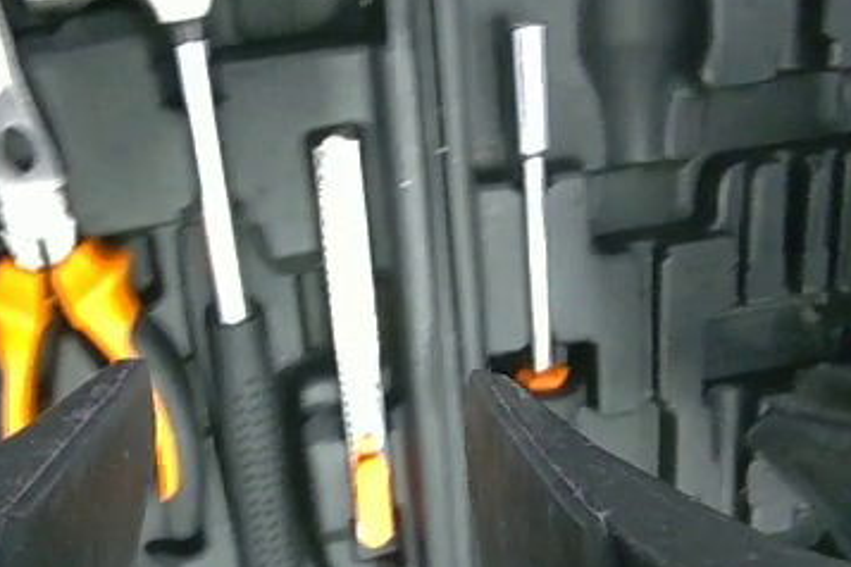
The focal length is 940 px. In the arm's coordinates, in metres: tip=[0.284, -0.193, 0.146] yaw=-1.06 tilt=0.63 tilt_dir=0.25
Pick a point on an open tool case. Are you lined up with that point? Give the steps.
Open tool case: pixel (749, 108)
Where the gripper would land if lowered vertically: (235, 235)
Offset right in the picture ≈ 0.152 m
Offset up in the picture ≈ 0.033 m
Picture right, in the arm's axes = (cos(yaw), sin(yaw)) = (cos(-1.06), sin(-1.06)) = (0.489, -0.872)
Picture up, in the arm's axes = (-sin(yaw), cos(yaw)) = (0.872, 0.489)
Move = offset right × picture right + offset up × picture up = 0.152 × (0.489, -0.872) + 0.033 × (0.872, 0.489) = (0.103, -0.116) m
Goal = tip + move = (0.284, -0.193) + (0.103, -0.116) = (0.387, -0.309) m
Length of the move = √(0.103² + (-0.116)²) = 0.155 m
Lined up (within 0.02 m)? 0.155 ≥ 0.02, so no
